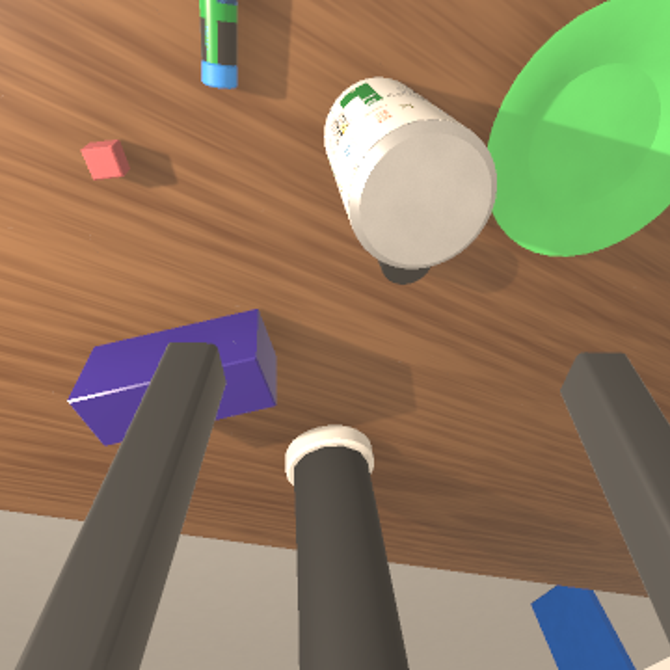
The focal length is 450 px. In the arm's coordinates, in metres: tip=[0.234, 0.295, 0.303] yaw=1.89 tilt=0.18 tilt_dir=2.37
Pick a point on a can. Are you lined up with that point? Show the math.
Can: pixel (408, 174)
Spot straight below the gripper: (316, 130)
Gap right in the picture ≈ 0.028 m
Gap up in the picture ≈ 0.010 m (measured parallel to the ground, though from here the point appears below the landing spot)
Picture right, in the arm's axes = (cos(yaw), sin(yaw)) = (cos(1.89), sin(1.89)) = (-0.314, 0.949)
Picture up, in the arm's axes = (-sin(yaw), cos(yaw)) = (-0.949, -0.314)
Move = gap right × picture right + gap up × picture up = 0.028 × (-0.314, 0.949) + 0.010 × (-0.949, -0.314) = (-0.018, 0.023) m
New position = tip + move = (0.234, 0.295) + (-0.018, 0.023) = (0.216, 0.318) m
Distance to move = √((-0.018)² + 0.023²) = 0.029 m
Lined up (within 0.02 m)? 0.029 ≥ 0.02, so no
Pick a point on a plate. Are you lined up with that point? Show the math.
Plate: pixel (607, 125)
Spot straight below the gripper: (316, 130)
Gap right in the picture ≈ 0.195 m
Gap up in the picture ≈ 0.001 m
Picture right, in the arm's axes = (cos(yaw), sin(yaw)) = (cos(1.89), sin(1.89)) = (-0.314, 0.949)
Picture up, in the arm's axes = (-sin(yaw), cos(yaw)) = (-0.949, -0.314)
Move = gap right × picture right + gap up × picture up = 0.195 × (-0.314, 0.949) + 0.001 × (-0.949, -0.314) = (-0.062, 0.185) m
New position = tip + move = (0.234, 0.295) + (-0.062, 0.185) = (0.172, 0.480) m
Distance to move = √((-0.062)² + 0.185²) = 0.195 m
Lined up (within 0.02 m)? 0.195 ≥ 0.02, so no
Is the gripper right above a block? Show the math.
Block: pixel (105, 159)
Spot straight below the gripper: (316, 130)
Gap right in the picture ≈ -0.123 m
Gap up in the picture ≈ -0.010 m
Picture right, in the arm's axes = (cos(yaw), sin(yaw)) = (cos(1.89), sin(1.89)) = (-0.314, 0.949)
Picture up, in the arm's axes = (-sin(yaw), cos(yaw)) = (-0.949, -0.314)
Move = gap right × picture right + gap up × picture up = -0.123 × (-0.314, 0.949) + (-0.010) × (-0.949, -0.314) = (0.048, -0.114) m
New position = tip + move = (0.234, 0.295) + (0.048, -0.114) = (0.282, 0.181) m
Distance to move = √(0.048² + (-0.114)²) = 0.124 m
Lined up (within 0.02 m)? 0.124 ≥ 0.02, so no
